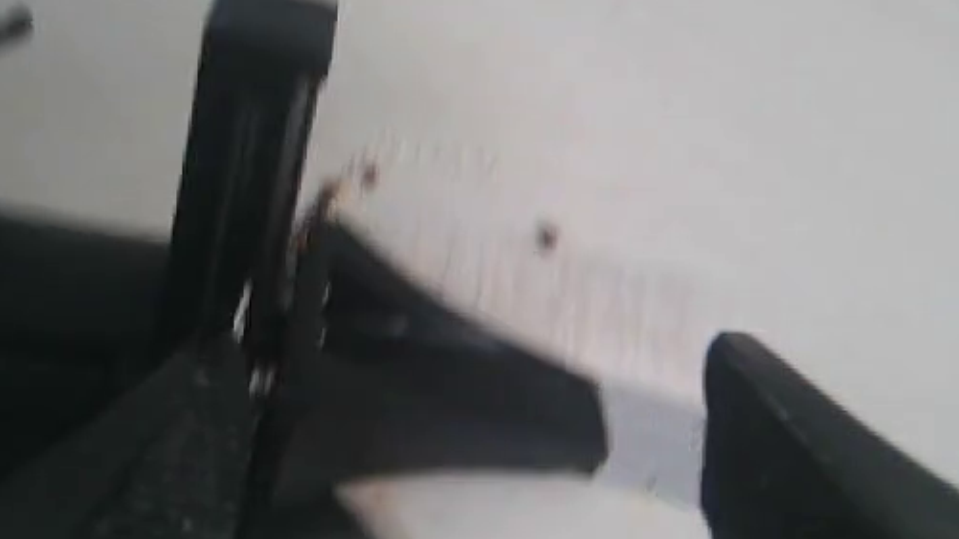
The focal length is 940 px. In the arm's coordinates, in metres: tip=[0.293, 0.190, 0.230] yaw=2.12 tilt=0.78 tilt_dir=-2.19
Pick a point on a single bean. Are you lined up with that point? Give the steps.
Single bean: pixel (547, 234)
Spot straight below the gripper: (711, 458)
Offset right in the picture ≈ -0.061 m
Offset up in the picture ≈ 0.089 m
Picture right, in the arm's axes = (cos(yaw), sin(yaw)) = (cos(2.12), sin(2.12)) = (-0.522, 0.853)
Picture up, in the arm's axes = (-sin(yaw), cos(yaw)) = (-0.853, -0.522)
Move = offset right × picture right + offset up × picture up = -0.061 × (-0.522, 0.853) + 0.089 × (-0.853, -0.522) = (-0.044, -0.098) m
Target = tip + move = (0.293, 0.190) + (-0.044, -0.098) = (0.249, 0.092) m
Distance to move = √((-0.044)² + (-0.098)²) = 0.107 m
Lined up (within 0.02 m)? 0.107 ≥ 0.02, so no
